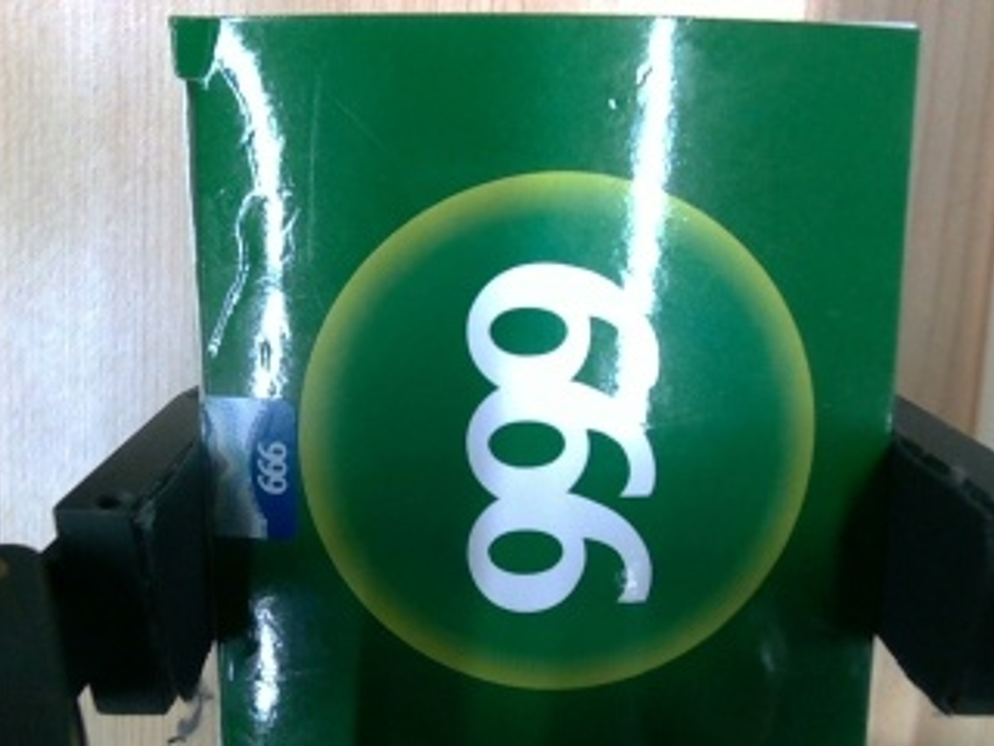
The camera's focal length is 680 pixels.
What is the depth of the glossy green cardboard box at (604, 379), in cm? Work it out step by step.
True size ≈ 7.5 cm
Edges: (204, 378), (891, 381)
Size in the image = sqrt((891 - 204)^2 + (381 - 378)^2) = 687 px
Depth = focal length * true size / size in the image = 680 * 7.5 / 687 = 7.4 cm
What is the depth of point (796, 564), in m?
0.08
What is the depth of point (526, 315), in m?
0.07
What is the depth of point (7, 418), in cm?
15.7
